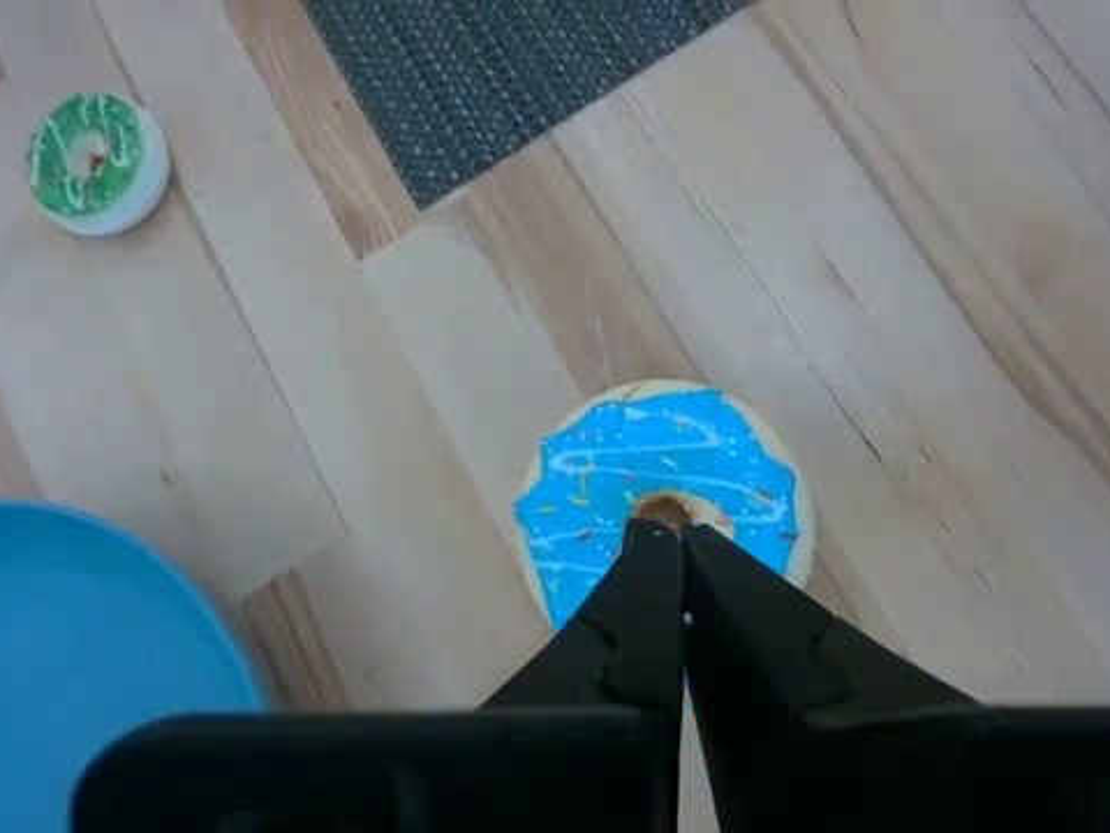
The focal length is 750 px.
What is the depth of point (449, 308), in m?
0.249
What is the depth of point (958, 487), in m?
0.219
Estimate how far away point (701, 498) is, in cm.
20.1
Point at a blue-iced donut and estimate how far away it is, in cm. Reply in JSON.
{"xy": [667, 443], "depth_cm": 20.3}
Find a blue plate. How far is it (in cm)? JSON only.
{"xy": [45, 639], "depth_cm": 24.2}
